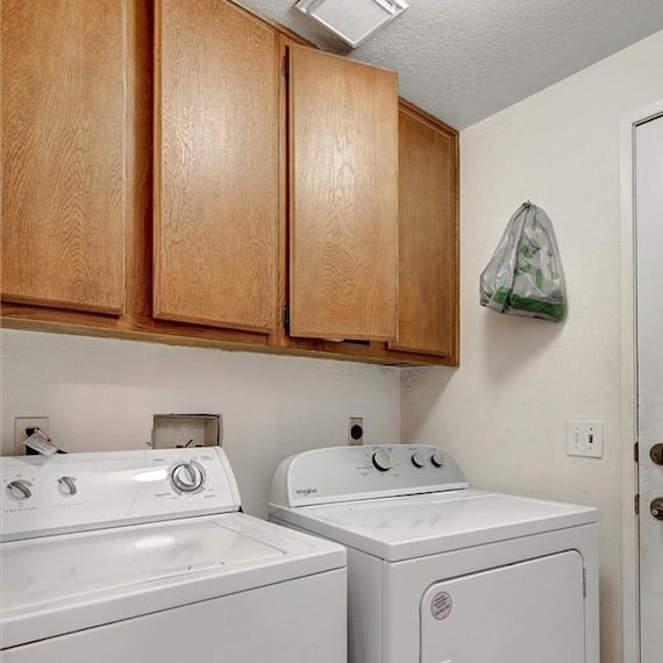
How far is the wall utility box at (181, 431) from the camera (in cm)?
178.5
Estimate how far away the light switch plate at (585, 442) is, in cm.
183.7
